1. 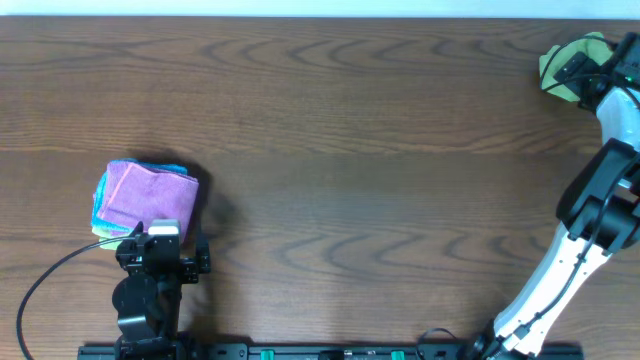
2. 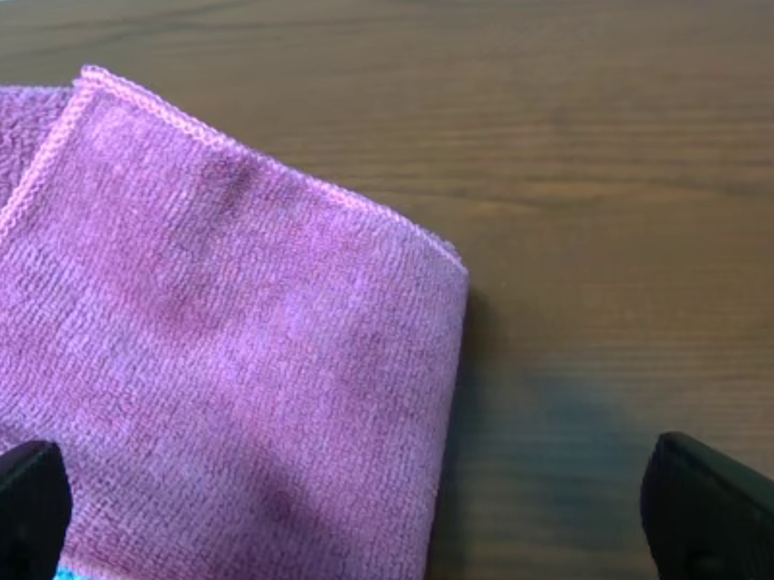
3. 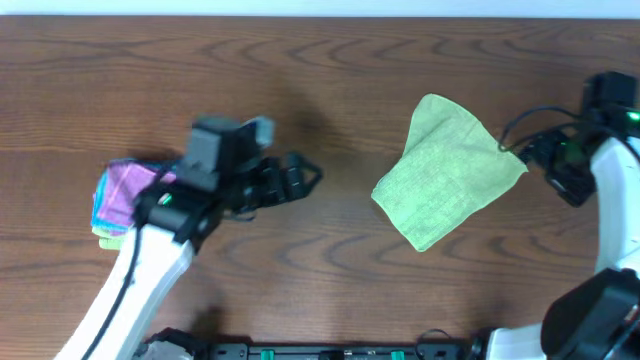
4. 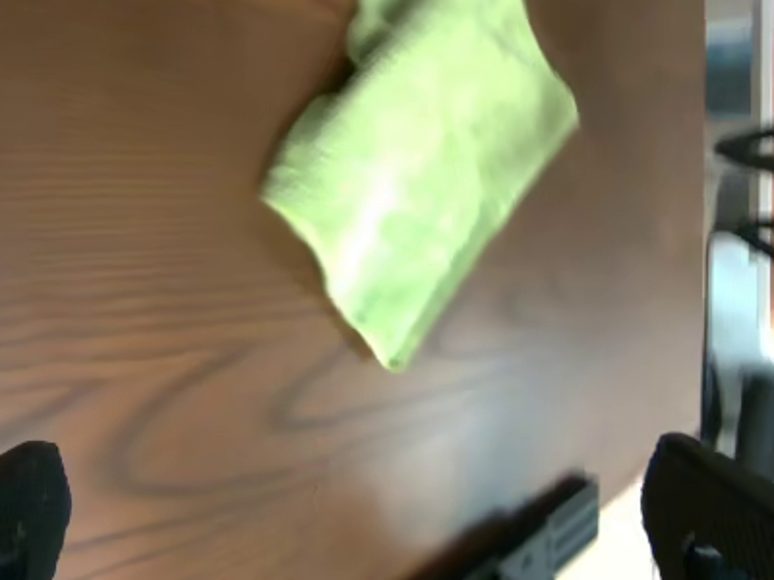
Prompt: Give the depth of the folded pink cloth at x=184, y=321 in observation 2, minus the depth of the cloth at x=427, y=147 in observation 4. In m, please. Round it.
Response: -0.25 meters

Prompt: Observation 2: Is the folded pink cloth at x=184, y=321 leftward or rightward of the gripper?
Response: Left

